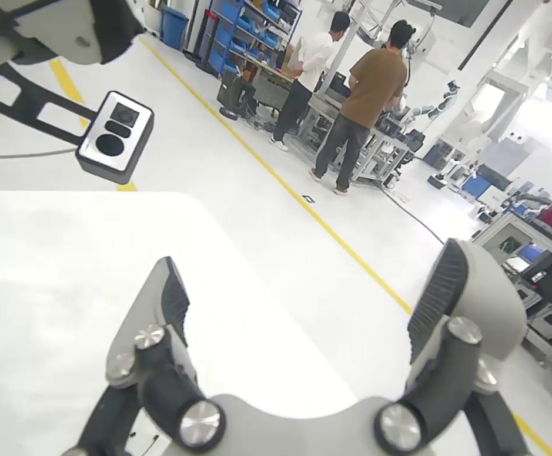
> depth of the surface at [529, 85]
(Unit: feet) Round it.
16
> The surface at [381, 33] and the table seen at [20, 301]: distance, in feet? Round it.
17
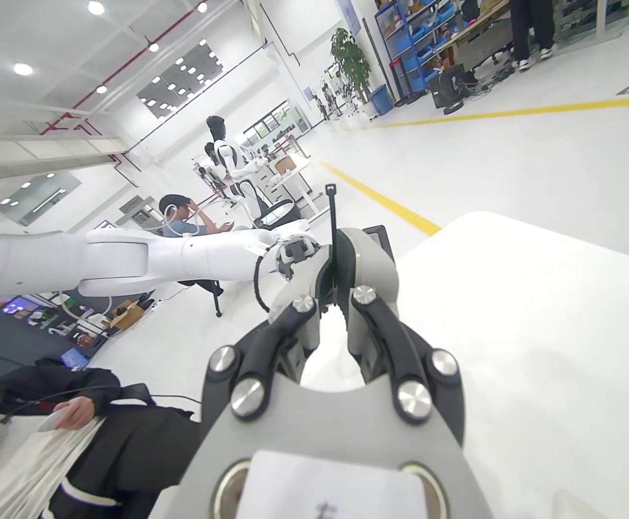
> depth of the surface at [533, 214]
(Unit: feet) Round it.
4
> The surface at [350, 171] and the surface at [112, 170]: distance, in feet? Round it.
20
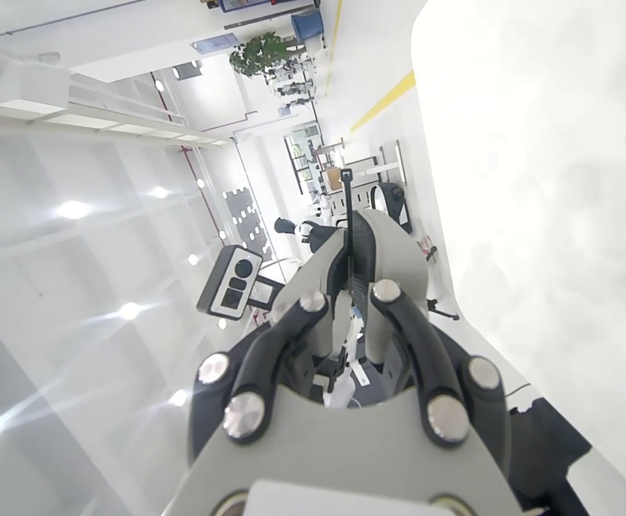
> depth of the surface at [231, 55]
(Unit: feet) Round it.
15
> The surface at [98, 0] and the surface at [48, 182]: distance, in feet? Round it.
9
